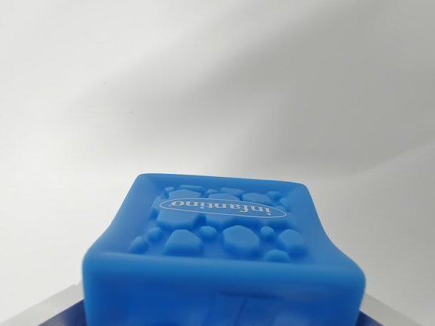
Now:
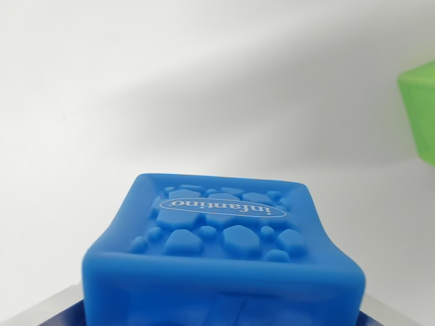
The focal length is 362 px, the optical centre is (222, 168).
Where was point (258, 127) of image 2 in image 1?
[341, 91]
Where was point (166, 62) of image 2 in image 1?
[233, 32]
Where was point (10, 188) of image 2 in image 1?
[78, 196]
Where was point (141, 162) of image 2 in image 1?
[215, 148]
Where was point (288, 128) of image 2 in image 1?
[376, 87]
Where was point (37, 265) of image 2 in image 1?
hidden
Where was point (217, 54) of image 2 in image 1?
[289, 13]
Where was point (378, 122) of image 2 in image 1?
out of view
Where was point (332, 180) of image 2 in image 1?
[431, 140]
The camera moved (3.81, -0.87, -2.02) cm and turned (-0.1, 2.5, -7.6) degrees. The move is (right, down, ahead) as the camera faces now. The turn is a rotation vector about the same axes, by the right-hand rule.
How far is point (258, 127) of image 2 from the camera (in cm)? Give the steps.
Same point in image 1: (341, 91)
Lens distortion: small
Corrected for the turn = (341, 91) rotated by (0.1, -2.5, 7.6) degrees = (333, 107)
Shift in x = 333 - 258 = 75 px
Pixels from centre = 333 - 222 = 111 px
Depth = (focal length * move right - pixels from centre * move ahead) / shift = (362 * 3.81 - 111 * (-2.02)) / 75 = (1379.22 - (-224.22)) / 75 = 1603.44 / 75 = 21.4 cm
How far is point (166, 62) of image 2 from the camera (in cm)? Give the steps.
Same point in image 1: (233, 32)
Lens distortion: small
Corrected for the turn = (233, 32) rotated by (0.1, -2.5, 7.6) degrees = (235, 33)
Shift in x = 235 - 166 = 69 px
Pixels from centre = 235 - 222 = 13 px
Depth = (focal length * move right - pixels from centre * move ahead) / shift = (362 * 3.81 - 13 * (-2.02)) / 69 = (1379.22 - (-26.26)) / 69 = 1405.48 / 69 = 20.4 cm
